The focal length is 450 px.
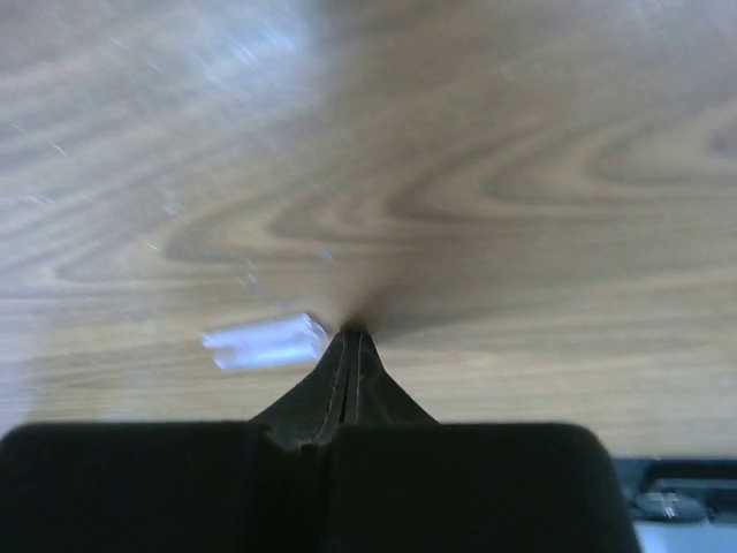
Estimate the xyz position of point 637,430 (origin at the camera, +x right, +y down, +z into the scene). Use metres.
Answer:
(0.112, 0.064, 0.189)

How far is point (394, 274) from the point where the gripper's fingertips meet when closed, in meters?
0.038

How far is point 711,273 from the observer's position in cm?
10.5

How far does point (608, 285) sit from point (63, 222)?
0.464ft

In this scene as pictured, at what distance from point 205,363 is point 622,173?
161mm

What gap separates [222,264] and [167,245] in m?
0.015

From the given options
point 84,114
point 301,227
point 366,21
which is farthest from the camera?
point 301,227

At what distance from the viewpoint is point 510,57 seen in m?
0.070

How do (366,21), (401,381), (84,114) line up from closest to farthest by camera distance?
(366,21), (84,114), (401,381)

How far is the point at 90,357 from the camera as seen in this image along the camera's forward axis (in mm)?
193

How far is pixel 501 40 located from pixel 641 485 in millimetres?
268

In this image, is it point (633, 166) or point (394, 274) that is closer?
point (633, 166)

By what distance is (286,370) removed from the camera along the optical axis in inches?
7.08

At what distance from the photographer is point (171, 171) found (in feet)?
0.322

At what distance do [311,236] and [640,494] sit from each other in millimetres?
265

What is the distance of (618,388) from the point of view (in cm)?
16.0

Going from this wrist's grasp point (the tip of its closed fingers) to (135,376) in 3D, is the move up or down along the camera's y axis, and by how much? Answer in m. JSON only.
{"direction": "down", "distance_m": 0.025}

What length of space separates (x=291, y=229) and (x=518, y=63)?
0.062 m

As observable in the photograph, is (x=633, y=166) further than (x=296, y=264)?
No

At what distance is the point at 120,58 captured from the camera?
0.078m

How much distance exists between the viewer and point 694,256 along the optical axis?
101mm

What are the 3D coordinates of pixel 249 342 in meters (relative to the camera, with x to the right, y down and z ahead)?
(-0.044, 0.023, 0.162)

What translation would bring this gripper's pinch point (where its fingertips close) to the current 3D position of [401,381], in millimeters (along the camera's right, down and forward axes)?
(18, 20, 26)

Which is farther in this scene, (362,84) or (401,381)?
(401,381)

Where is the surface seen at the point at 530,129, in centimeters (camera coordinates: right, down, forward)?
(2.8, -2.7, 8.0)

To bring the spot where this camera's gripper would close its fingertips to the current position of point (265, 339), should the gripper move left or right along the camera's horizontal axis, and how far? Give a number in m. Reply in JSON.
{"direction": "left", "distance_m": 0.031}

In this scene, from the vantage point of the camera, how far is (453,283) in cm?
12.0
